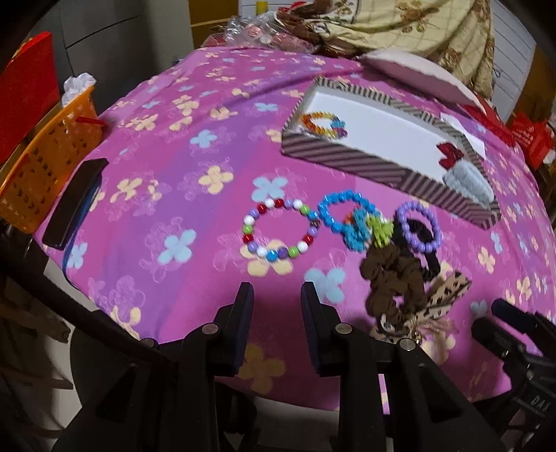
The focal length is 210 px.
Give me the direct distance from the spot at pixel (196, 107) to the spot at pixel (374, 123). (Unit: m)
0.309m

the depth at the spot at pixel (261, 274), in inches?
7.0in

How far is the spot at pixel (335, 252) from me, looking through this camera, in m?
0.190m

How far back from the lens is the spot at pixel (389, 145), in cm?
27.7cm

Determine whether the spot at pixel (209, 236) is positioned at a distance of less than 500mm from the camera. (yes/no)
Yes

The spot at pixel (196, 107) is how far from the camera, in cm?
30.7cm

